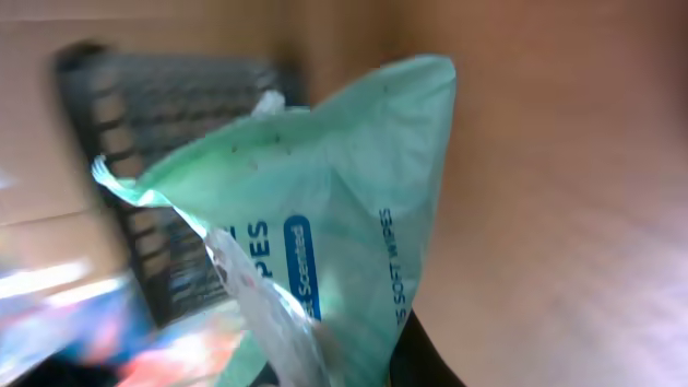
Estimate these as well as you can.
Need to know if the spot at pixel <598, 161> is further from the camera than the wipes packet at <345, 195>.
Yep

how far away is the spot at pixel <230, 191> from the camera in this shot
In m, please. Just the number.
0.076

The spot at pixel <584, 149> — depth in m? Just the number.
0.133

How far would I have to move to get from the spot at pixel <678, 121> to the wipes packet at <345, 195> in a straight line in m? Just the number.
0.106

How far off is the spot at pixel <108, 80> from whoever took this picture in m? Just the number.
0.408

